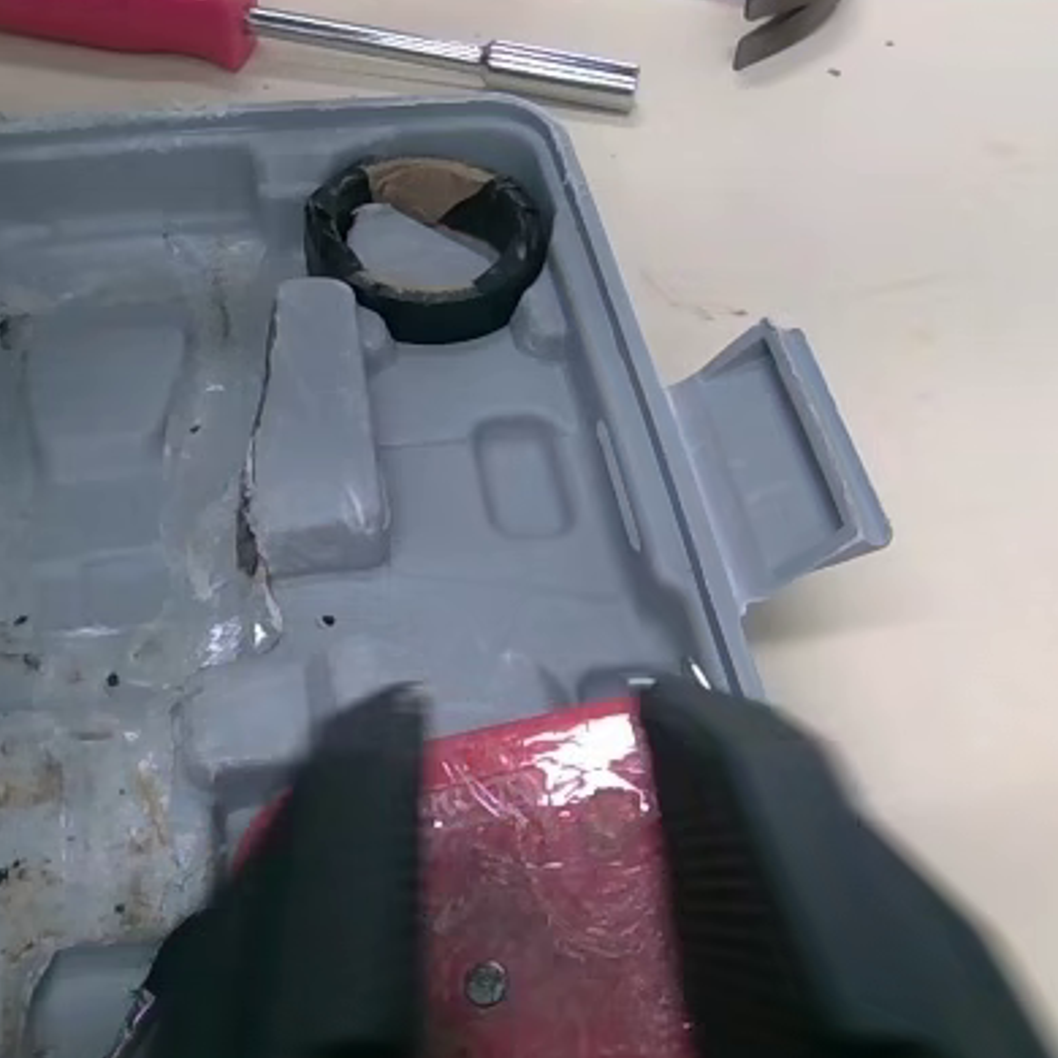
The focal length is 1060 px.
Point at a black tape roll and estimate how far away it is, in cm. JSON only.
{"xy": [457, 196], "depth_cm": 20.9}
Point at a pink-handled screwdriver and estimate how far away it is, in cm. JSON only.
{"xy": [142, 6], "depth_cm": 24.8}
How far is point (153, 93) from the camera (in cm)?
25.7
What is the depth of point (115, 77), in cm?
26.0
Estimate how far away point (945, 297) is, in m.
0.235
